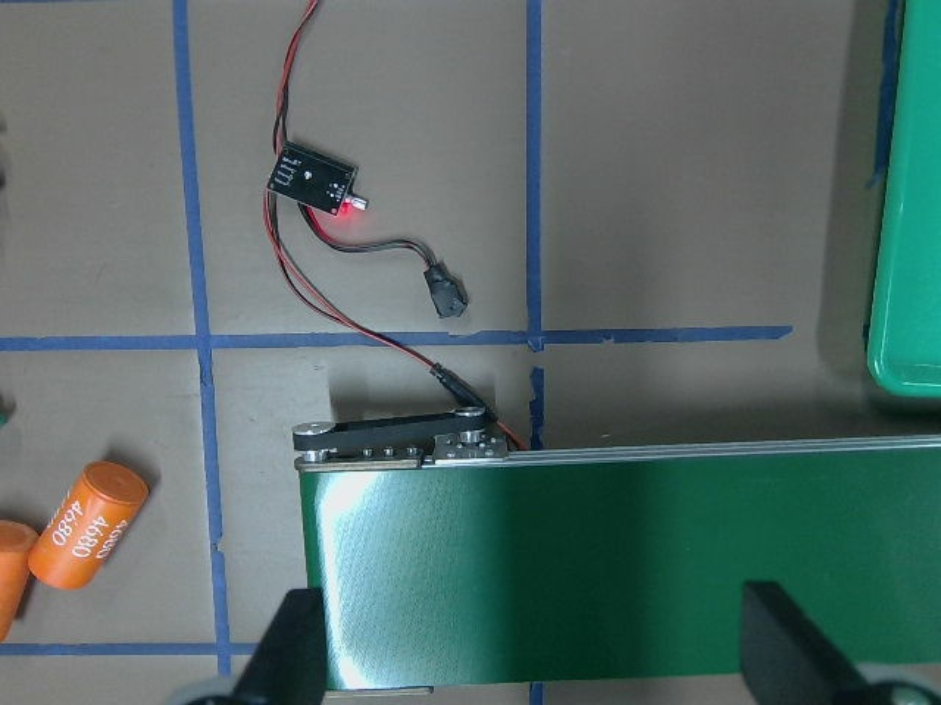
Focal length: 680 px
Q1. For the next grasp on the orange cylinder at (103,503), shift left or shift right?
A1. Left.

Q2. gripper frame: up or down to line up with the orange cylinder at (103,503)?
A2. Down.

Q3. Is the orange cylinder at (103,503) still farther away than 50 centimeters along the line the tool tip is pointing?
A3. No.

